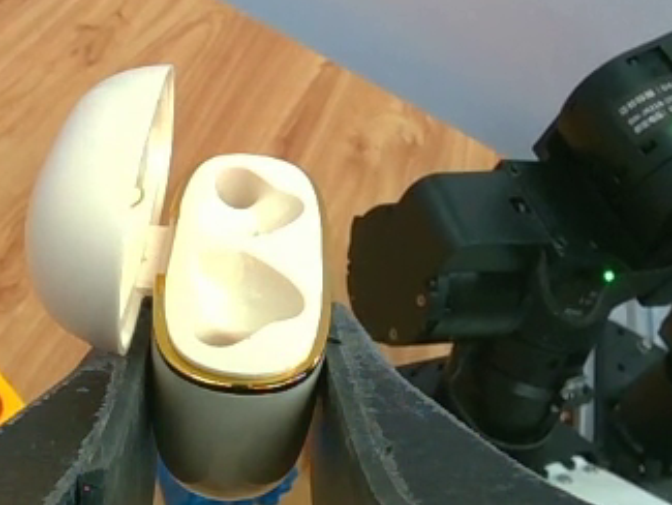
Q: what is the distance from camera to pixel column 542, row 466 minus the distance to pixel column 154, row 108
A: Around 30.3 centimetres deeper.
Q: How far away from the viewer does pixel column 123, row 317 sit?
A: Approximately 11.4 centimetres.
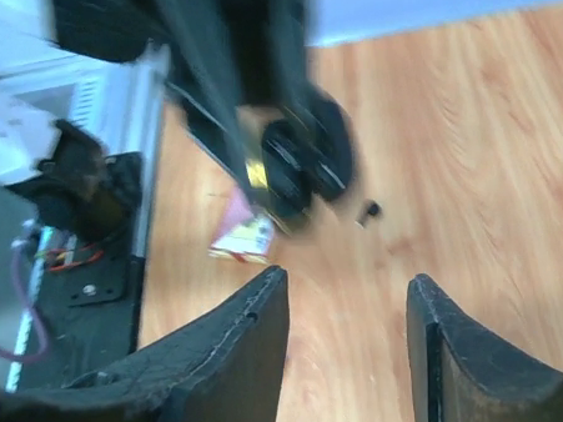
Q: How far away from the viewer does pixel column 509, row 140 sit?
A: Approximately 58.0 centimetres.
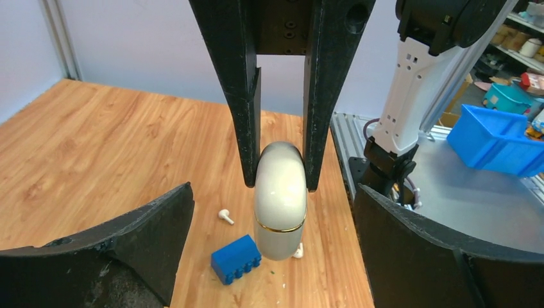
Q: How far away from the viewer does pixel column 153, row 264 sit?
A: Approximately 9.9 centimetres.
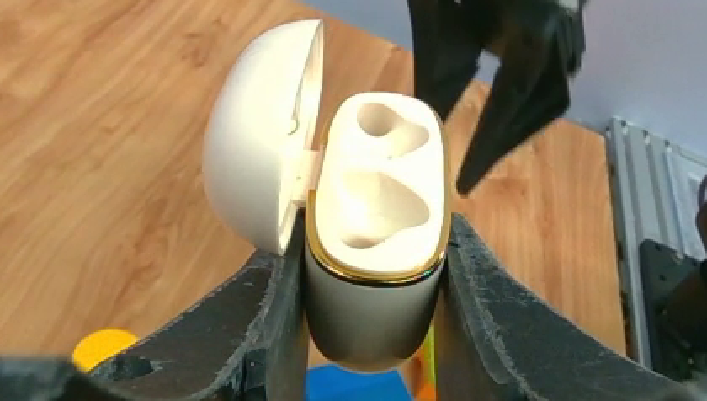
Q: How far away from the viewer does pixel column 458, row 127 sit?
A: Approximately 72.9 centimetres.
